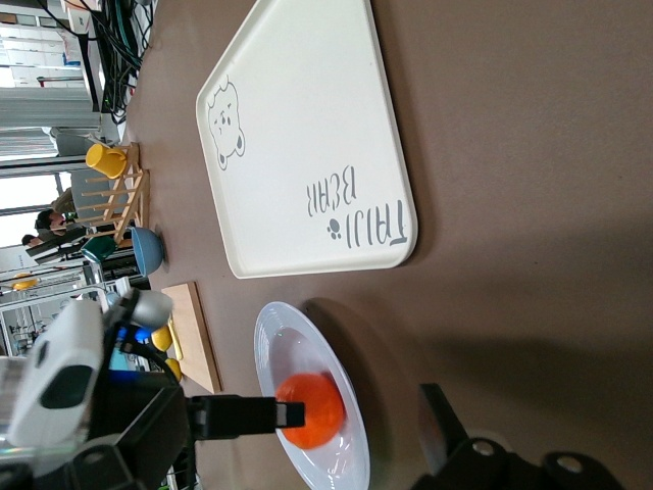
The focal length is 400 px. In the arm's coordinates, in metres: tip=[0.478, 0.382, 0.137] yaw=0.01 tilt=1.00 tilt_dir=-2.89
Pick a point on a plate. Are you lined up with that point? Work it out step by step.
Plate: pixel (296, 352)
Spot straight below the gripper: (499, 304)
Error right in the image: about -0.225 m
Error up in the image: about -0.148 m
Image right, in the arm's axes = (cos(yaw), sin(yaw)) = (cos(0.01), sin(0.01)) = (1.000, 0.010)
Image up, in the arm's axes = (-sin(yaw), cos(yaw)) = (-0.010, 1.000)
Move = error right * image right + error up * image up = -0.225 * (1.000, 0.010) + (-0.148) * (-0.010, 1.000) = (-0.224, -0.150) m
Goal = tip + move = (0.478, 0.382) + (-0.224, -0.150) = (0.254, 0.232) m
Length of the move = sqrt((-0.224)^2 + (-0.150)^2) = 0.270 m
Lined up (within 0.02 m)? 0.270 >= 0.02, so no
